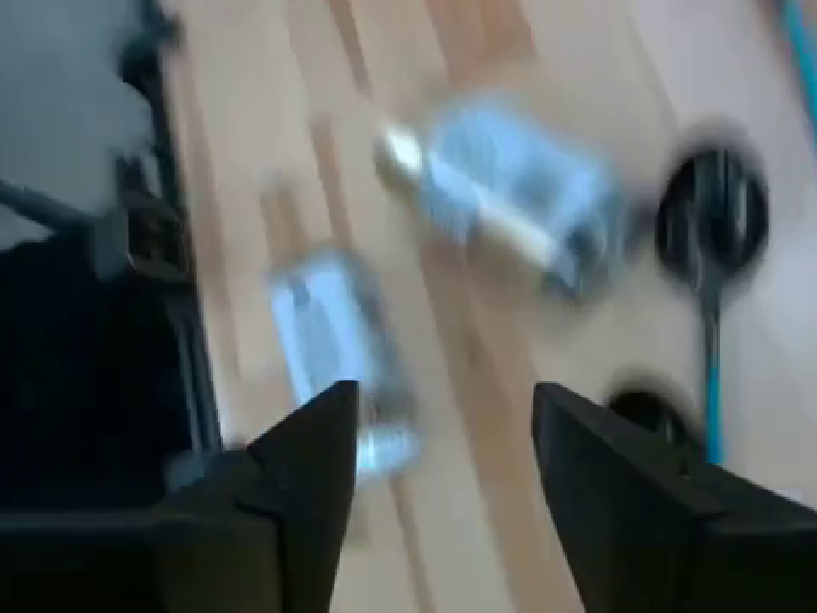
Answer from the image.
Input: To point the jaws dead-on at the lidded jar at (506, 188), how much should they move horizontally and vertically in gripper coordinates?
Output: right by 1.3 inches, up by 0.9 inches
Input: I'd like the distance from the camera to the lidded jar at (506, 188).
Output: 8.5 inches
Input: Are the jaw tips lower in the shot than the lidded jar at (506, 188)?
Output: yes
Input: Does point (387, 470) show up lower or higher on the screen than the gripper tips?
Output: lower
